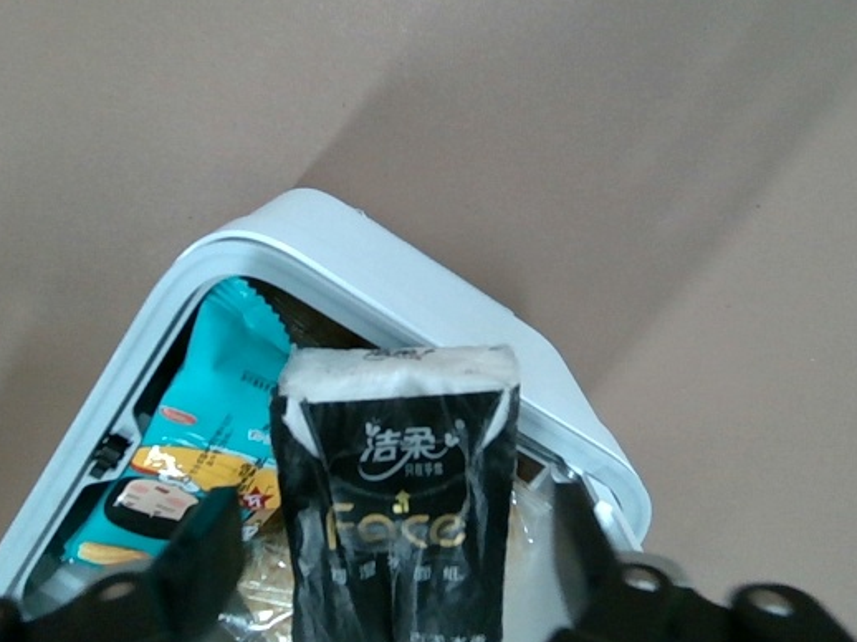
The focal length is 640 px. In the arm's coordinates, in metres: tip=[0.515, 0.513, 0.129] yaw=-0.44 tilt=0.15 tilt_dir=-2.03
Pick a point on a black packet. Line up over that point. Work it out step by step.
Black packet: pixel (397, 500)
Spot straight below the gripper: (397, 503)
Error right in the picture: about 0.002 m
Error up in the picture: about 0.016 m
Picture right, in the arm's axes = (cos(yaw), sin(yaw)) = (cos(-0.44), sin(-0.44)) = (0.905, -0.426)
Picture up, in the arm's axes = (-sin(yaw), cos(yaw)) = (0.426, 0.905)
Move = error right * picture right + error up * picture up = 0.002 * (0.905, -0.426) + 0.016 * (0.426, 0.905) = (0.009, 0.014) m
New position = tip + move = (0.515, 0.513) + (0.009, 0.014) = (0.524, 0.527) m
Distance to move = sqrt(0.009^2 + 0.014^2) = 0.017 m
Lined up before the move (within 0.02 m)? 0.017 < 0.02, so yes
